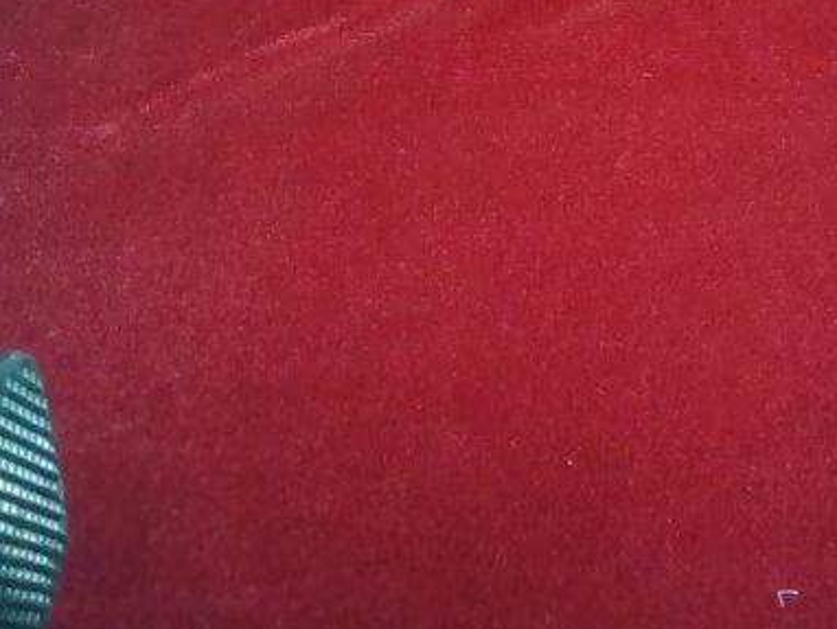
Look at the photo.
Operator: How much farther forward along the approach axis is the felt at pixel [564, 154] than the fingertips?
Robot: About 282 mm.
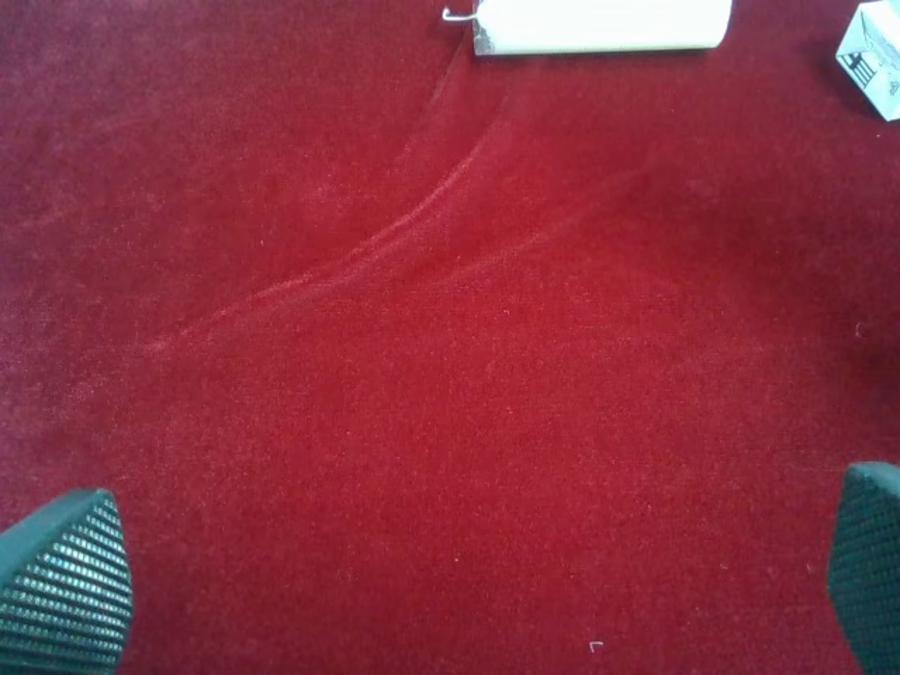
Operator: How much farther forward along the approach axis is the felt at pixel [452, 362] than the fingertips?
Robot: About 282 mm.
